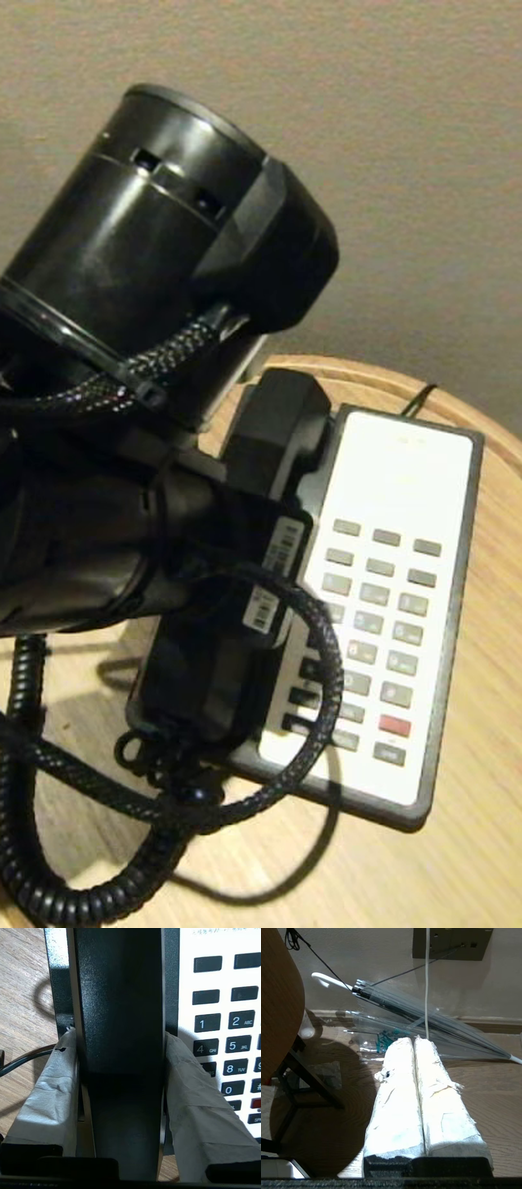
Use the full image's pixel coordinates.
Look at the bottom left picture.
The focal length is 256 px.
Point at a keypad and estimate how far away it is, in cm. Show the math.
Position in the image: (240, 1040)
Edges: (226, 1045), (250, 1042)
Span in the image = sqrt((250 - 226)^2 + (1045 - 1042)^2) = 24 px
Physical span: about 1.5 cm
Depth = focal length * physical span / span in the image = 256 * 1.5 / 24 = 16.0 cm
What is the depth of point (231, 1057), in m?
0.156
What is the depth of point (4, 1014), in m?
0.190
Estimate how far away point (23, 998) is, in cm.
18.7
